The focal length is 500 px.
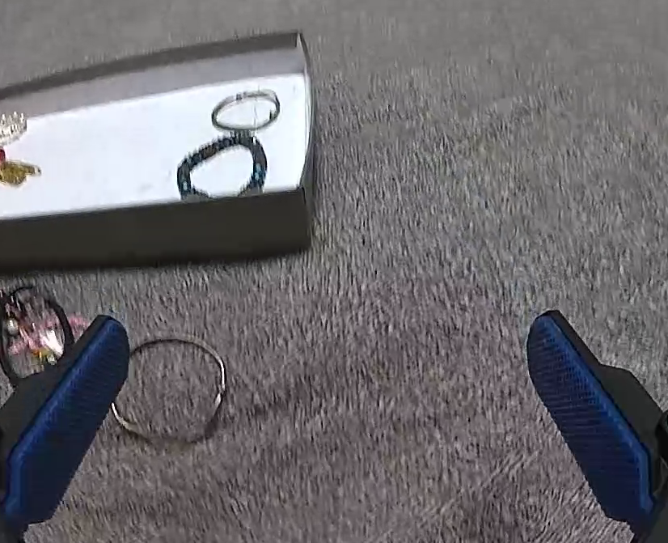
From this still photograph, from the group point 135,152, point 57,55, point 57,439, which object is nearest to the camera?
point 57,439

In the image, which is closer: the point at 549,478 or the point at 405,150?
the point at 549,478

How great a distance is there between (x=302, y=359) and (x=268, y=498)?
56 mm

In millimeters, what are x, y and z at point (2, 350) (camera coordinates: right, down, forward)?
(-148, 42, 188)

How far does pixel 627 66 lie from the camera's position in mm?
329

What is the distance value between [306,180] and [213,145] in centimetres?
9.9

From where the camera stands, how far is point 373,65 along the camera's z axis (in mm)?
352

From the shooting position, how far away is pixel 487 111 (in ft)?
0.966

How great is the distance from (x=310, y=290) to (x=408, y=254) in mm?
46

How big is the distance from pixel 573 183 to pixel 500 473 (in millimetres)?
158

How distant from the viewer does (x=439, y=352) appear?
19.2 cm

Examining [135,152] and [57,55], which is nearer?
[135,152]

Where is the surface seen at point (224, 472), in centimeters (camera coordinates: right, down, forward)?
(-4.0, 7.7, 17.4)

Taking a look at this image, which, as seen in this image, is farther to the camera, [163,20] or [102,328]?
[163,20]

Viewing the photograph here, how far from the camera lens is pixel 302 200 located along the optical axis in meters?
0.208

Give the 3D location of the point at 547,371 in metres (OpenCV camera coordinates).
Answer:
(0.046, 0.023, 0.101)

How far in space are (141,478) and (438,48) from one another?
1.182 feet

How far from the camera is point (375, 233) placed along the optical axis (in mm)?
230

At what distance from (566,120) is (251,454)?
0.862 feet

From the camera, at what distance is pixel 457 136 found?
0.916 ft

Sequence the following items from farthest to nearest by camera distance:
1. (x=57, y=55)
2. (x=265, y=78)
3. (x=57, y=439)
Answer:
1. (x=57, y=55)
2. (x=265, y=78)
3. (x=57, y=439)

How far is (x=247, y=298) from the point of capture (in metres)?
0.211

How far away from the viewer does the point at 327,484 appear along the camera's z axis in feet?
0.558
